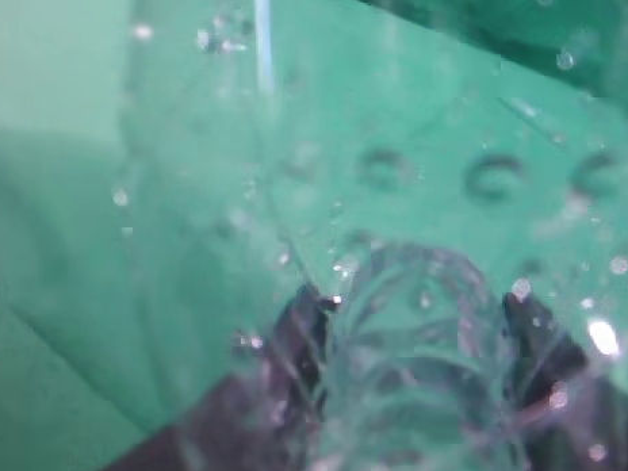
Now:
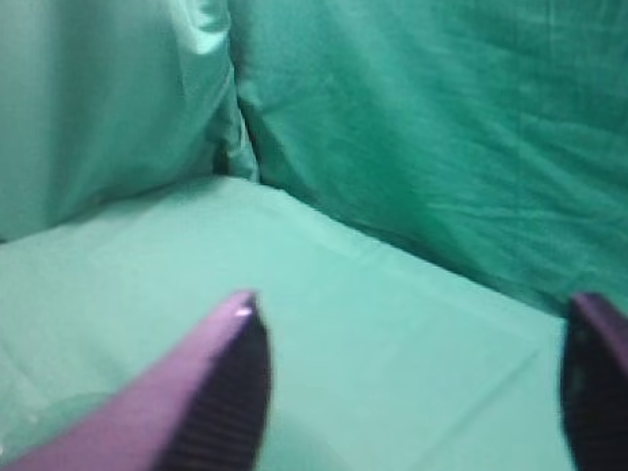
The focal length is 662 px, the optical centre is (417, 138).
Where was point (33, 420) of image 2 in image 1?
out of view
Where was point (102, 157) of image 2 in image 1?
out of view
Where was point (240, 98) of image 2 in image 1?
out of view
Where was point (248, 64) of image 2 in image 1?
out of view
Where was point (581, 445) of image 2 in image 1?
on the gripper
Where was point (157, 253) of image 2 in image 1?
out of view
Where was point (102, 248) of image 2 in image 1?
out of view
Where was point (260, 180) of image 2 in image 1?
out of view
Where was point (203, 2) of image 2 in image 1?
out of view
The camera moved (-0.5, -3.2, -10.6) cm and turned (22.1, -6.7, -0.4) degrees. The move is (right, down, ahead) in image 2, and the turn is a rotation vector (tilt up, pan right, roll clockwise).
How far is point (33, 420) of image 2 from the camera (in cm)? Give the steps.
Same point in image 1: out of view, so can't triangulate
Depth by eye ≈ 50.5 cm
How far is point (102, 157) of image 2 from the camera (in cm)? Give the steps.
Same point in image 1: out of view, so can't triangulate
Depth by eye ≈ 82.7 cm
